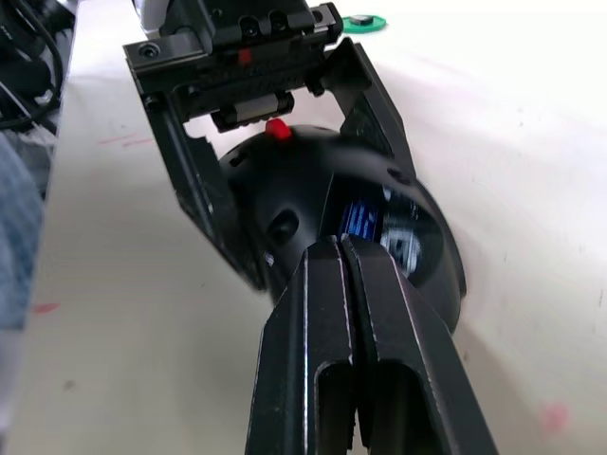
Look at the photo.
Give me the range from the camera to the battery located at 362,220. Use cm.

11.1 cm

Which is the closer of the two, the point at 81,161 or the point at 164,70?

the point at 164,70

Camera distance of the point at 357,199? Use cm.

11.2 cm

